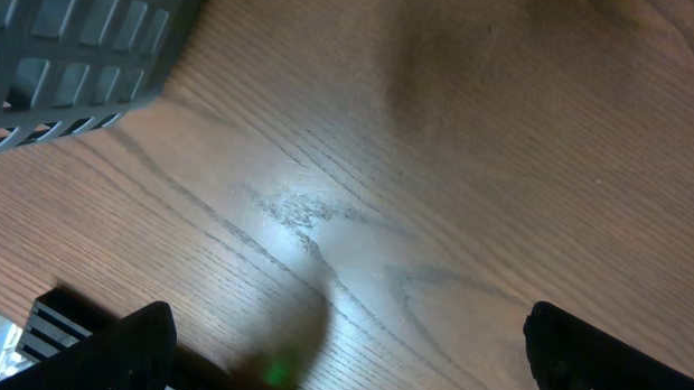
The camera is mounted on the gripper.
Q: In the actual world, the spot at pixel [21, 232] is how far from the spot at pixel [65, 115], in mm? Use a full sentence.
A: The distance of the spot at pixel [21, 232] from the spot at pixel [65, 115] is about 187 mm.
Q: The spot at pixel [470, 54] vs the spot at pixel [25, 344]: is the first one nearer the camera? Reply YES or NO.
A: YES.
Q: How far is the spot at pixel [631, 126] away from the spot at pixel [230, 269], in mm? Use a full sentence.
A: In the real scene, the spot at pixel [631, 126] and the spot at pixel [230, 269] are separated by 298 mm, point to point.
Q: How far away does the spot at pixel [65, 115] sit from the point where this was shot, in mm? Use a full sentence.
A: The camera is separated from the spot at pixel [65, 115] by 176 mm.
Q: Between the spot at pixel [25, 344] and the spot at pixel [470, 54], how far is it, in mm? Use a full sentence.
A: The Euclidean distance from the spot at pixel [470, 54] to the spot at pixel [25, 344] measures 414 mm.
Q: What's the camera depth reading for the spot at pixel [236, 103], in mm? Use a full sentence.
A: Relative to the camera, the spot at pixel [236, 103] sits at a depth of 254 mm.
